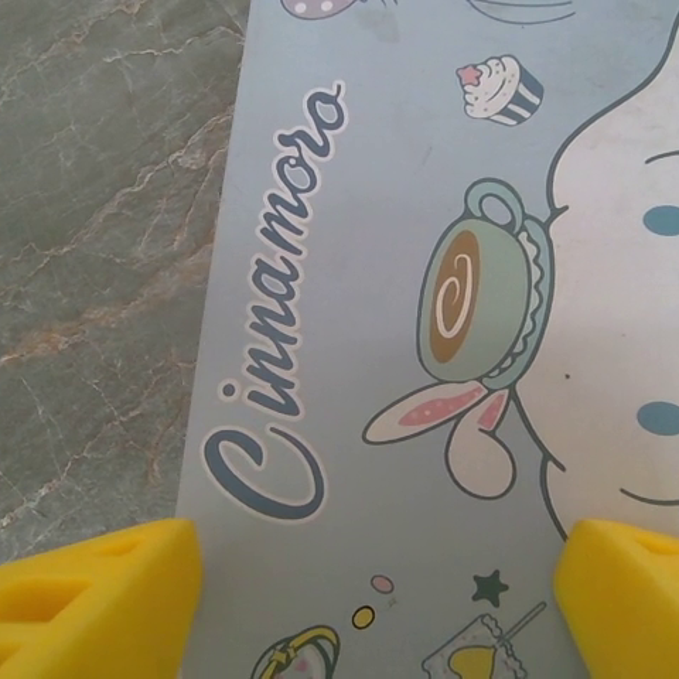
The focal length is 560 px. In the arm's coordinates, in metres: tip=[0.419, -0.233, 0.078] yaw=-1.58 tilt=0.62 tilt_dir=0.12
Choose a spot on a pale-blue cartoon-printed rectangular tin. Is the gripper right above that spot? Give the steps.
Pale-blue cartoon-printed rectangular tin: at (522, 296)
Spot straight below the gripper: (386, 546)
Gap right in the image: about 0.025 m
Gap up in the image: about 0.041 m
Image right, in the arm's axes = (cos(yaw), sin(yaw)) = (cos(-1.58), sin(-1.58)) = (-0.009, -1.000)
Image up, in the arm's axes = (-sin(yaw), cos(yaw)) = (1.000, -0.009)
Move = gap right * image right + gap up * image up = 0.025 * (-0.009, -1.000) + 0.041 * (1.000, -0.009) = (0.041, -0.025) m
Goal = tip + move = (0.419, -0.233) + (0.041, -0.025) = (0.460, -0.258) m
Distance to move = sqrt(0.041^2 + (-0.025)^2) = 0.048 m
Lined up (within 0.02 m)? 0.048 >= 0.02, so no
